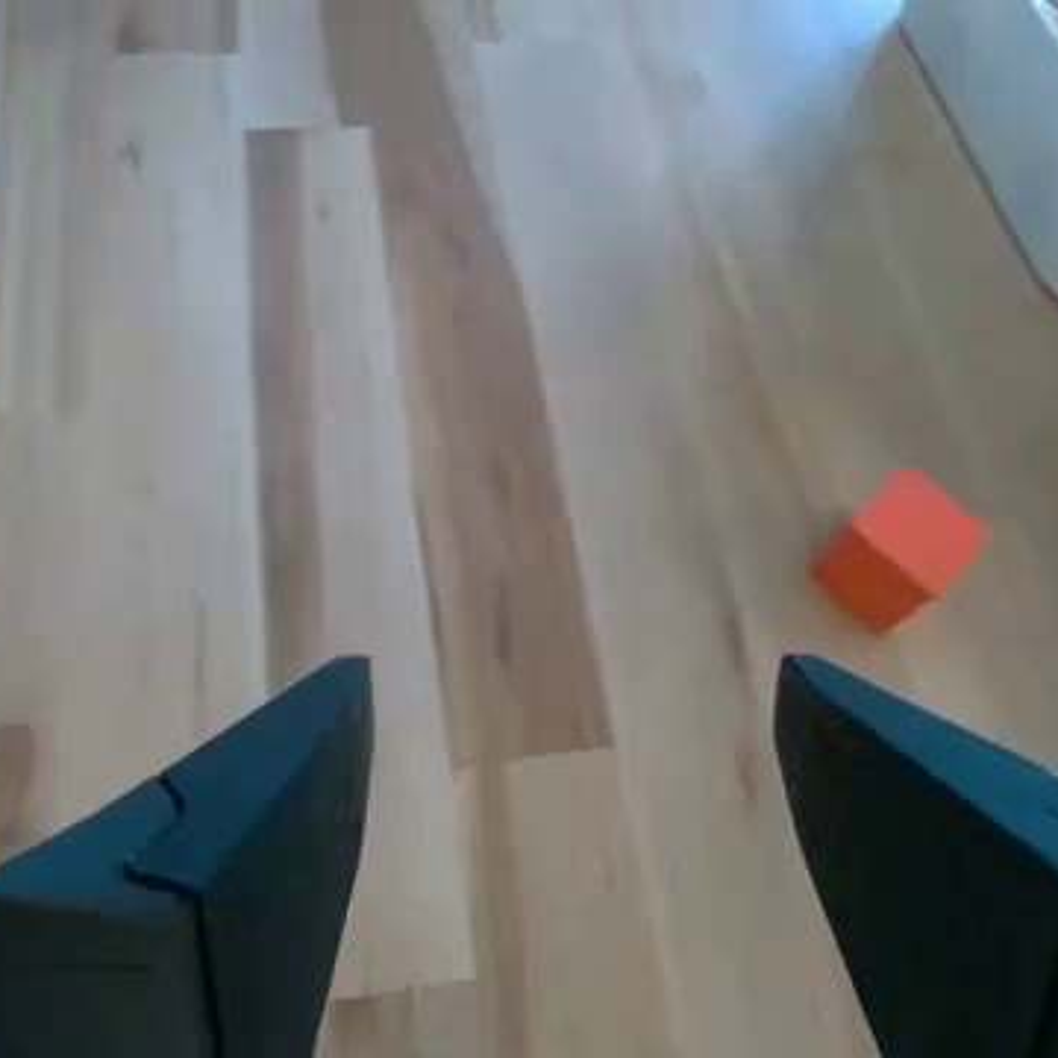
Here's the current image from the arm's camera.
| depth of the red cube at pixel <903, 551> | 25.3 cm |
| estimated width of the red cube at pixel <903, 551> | 4.2 cm |
